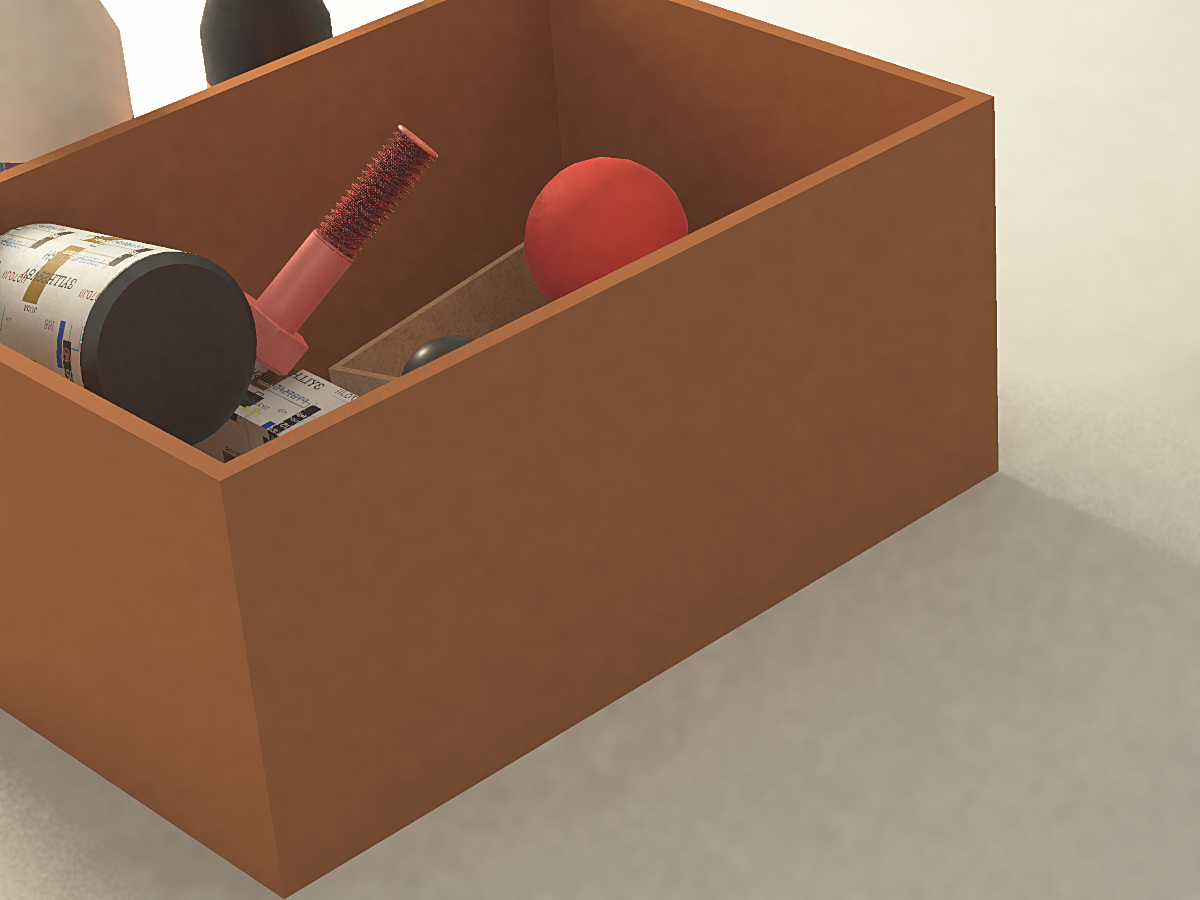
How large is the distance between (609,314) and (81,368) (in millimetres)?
192

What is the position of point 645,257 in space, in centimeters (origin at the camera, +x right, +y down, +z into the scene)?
(1.6, -6.9, 113.2)

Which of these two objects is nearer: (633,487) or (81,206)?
(633,487)

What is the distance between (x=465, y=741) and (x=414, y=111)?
341 mm

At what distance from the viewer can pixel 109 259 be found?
1155 mm

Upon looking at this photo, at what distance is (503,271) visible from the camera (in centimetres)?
134.0

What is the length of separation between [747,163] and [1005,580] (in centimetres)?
22.3

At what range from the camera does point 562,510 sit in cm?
113.5

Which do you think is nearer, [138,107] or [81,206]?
[81,206]

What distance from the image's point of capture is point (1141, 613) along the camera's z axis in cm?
121.6

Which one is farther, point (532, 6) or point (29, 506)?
point (532, 6)

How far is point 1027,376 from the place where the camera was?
1.383m

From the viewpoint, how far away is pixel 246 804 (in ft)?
3.586

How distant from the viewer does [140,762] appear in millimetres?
1143

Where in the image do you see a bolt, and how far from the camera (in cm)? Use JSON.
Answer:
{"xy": [331, 252], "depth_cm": 120.8}

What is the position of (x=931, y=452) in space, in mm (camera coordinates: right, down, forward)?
(134, 1, 1279)

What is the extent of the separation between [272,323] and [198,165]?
11.9cm

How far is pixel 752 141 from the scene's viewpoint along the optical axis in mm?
1336
